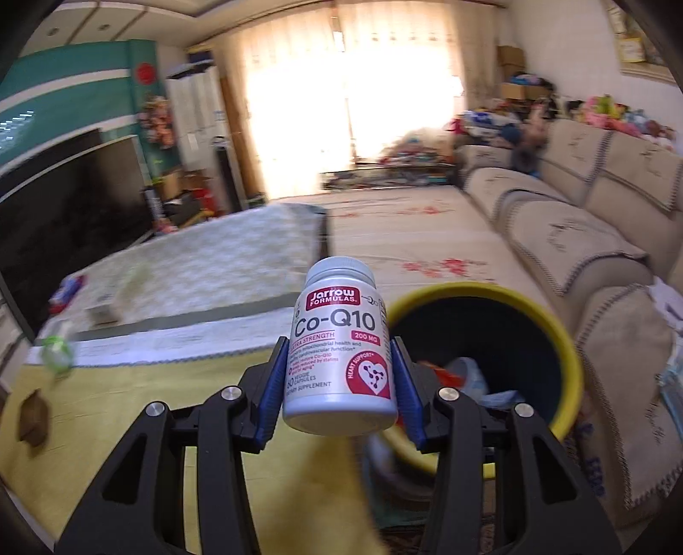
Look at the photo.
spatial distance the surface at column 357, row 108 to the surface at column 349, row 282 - 2.71 m
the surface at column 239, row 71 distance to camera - 2.01 m
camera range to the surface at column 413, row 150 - 2.36 m
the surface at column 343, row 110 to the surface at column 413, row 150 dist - 0.81 m
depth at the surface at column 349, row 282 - 0.12 m
